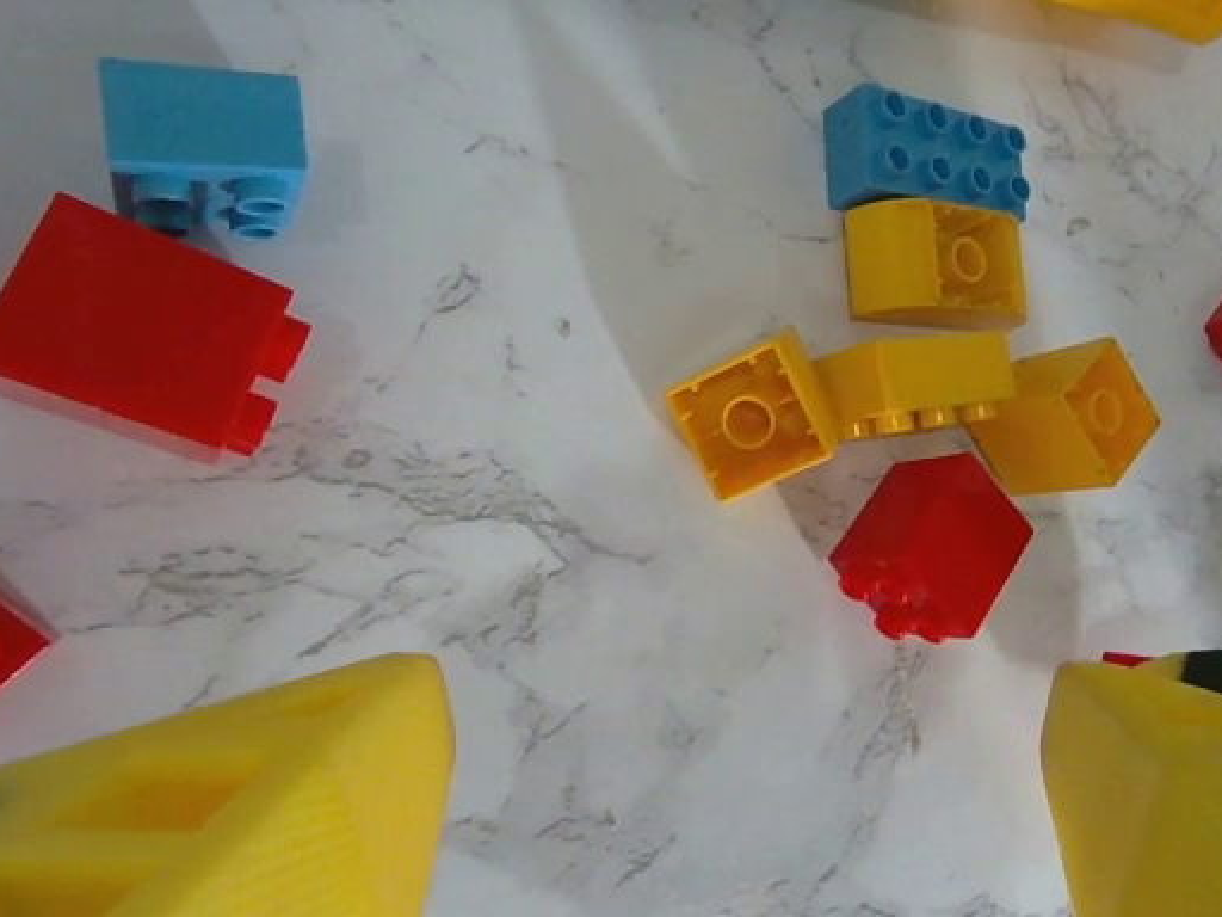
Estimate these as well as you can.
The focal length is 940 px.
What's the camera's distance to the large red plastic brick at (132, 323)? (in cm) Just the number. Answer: 15
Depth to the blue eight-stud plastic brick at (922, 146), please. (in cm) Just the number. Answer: 27
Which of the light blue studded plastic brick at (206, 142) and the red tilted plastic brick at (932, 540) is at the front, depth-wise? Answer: light blue studded plastic brick
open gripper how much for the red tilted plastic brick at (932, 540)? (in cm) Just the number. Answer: 4
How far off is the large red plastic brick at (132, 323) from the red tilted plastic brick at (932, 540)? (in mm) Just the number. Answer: 178
